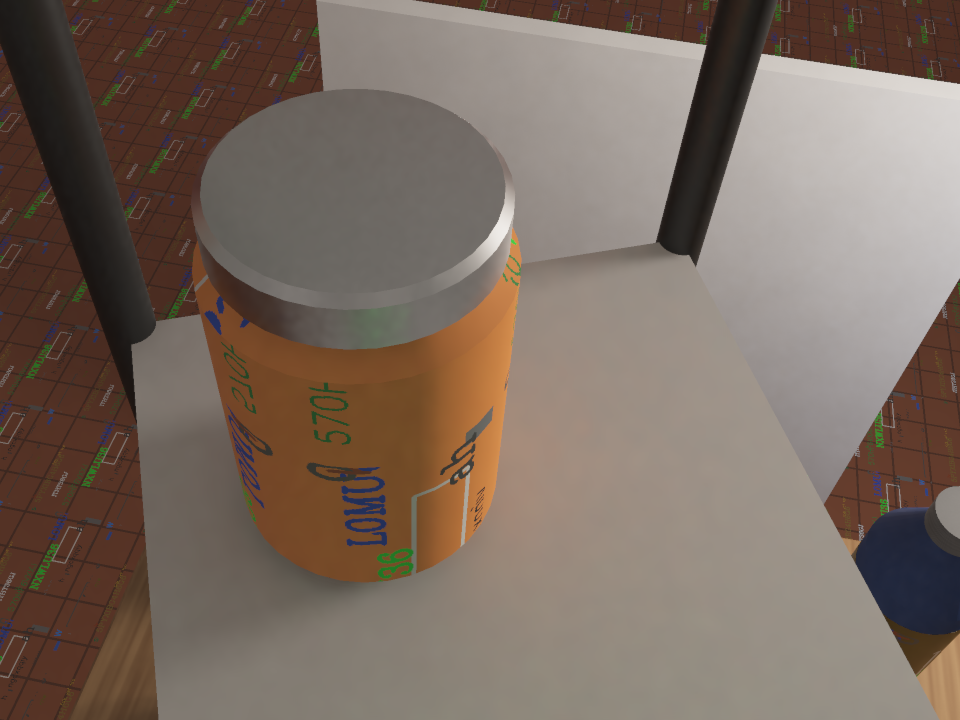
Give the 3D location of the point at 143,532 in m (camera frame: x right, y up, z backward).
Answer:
(-0.474, -0.243, -1.452)

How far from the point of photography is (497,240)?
193 millimetres

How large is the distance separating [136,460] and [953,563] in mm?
1280

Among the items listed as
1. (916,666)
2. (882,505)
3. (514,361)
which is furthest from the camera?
(882,505)

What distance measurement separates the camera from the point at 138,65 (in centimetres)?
212.1

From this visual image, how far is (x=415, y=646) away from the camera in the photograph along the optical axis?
0.829ft

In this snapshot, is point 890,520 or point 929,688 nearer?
point 890,520

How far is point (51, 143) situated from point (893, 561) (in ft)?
1.351

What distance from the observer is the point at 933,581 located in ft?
1.567

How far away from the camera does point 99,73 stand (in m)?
2.098

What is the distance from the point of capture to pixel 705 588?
0.266 meters

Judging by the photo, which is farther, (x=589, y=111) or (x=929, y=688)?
(x=589, y=111)

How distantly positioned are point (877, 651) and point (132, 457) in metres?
1.414

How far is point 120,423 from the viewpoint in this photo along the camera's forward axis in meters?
1.566

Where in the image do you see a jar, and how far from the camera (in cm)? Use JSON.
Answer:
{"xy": [359, 324], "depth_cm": 18.4}

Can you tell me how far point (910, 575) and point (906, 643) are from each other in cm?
4.5

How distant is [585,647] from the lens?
0.836 ft

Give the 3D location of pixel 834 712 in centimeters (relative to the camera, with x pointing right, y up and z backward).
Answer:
(8.5, -8.5, -24.8)
